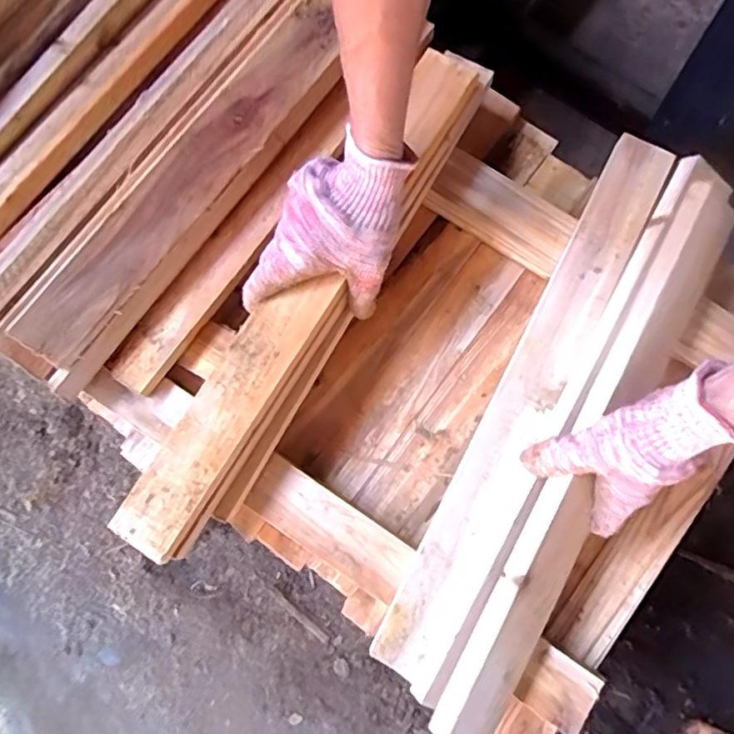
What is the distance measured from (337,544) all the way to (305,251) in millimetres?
249

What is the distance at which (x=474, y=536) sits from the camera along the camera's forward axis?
0.480 metres

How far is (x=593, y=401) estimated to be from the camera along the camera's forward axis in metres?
0.459

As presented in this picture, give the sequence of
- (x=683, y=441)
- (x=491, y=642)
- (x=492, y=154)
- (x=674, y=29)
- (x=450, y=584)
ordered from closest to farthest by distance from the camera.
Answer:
(x=683, y=441) < (x=491, y=642) < (x=450, y=584) < (x=492, y=154) < (x=674, y=29)

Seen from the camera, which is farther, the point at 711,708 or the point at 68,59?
the point at 711,708

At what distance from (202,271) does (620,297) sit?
369 mm

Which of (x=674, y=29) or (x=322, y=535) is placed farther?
(x=674, y=29)

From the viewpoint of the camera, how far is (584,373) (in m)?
0.490

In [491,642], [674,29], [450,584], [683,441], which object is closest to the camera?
[683,441]

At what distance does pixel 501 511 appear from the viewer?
0.473m

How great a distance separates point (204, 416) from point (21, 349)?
168 mm

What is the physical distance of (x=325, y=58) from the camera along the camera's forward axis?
50.8 centimetres

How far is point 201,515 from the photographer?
0.471 metres

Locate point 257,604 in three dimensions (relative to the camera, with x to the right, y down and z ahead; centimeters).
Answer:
(-14.2, 30.6, 75.8)

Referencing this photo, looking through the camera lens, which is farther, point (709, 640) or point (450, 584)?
point (709, 640)

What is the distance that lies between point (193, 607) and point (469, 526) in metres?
0.453

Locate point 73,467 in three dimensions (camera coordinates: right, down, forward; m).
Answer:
(-0.402, 0.138, 0.807)

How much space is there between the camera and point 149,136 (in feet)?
1.633

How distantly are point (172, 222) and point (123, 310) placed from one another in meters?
0.084

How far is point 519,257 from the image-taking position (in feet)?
1.870

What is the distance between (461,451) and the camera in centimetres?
55.1

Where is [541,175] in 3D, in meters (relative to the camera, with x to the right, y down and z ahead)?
(0.178, -0.195, 0.591)

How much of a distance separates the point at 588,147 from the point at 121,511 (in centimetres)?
80.4
